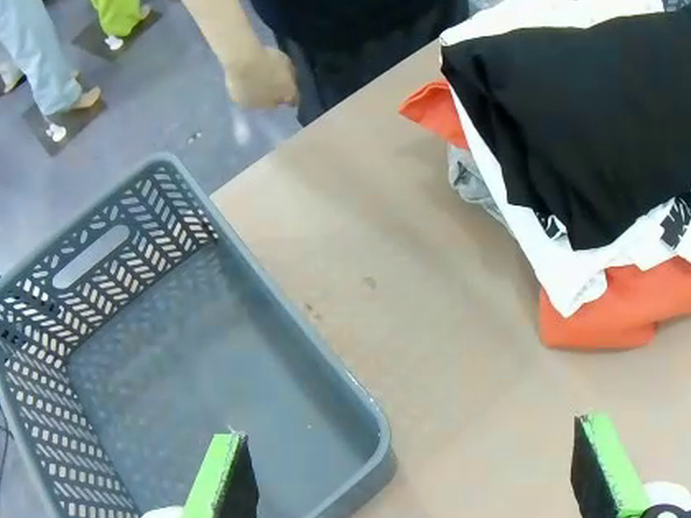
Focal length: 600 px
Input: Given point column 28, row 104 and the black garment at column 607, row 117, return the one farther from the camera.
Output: point column 28, row 104
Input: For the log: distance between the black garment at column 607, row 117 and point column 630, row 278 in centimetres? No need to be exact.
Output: approx. 12 cm
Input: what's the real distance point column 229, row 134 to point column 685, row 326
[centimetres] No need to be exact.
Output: approx. 162 cm
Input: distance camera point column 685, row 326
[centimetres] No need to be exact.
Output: approx. 43 cm
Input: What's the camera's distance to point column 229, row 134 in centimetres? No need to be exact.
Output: approx. 184 cm
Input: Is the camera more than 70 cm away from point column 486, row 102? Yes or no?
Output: no
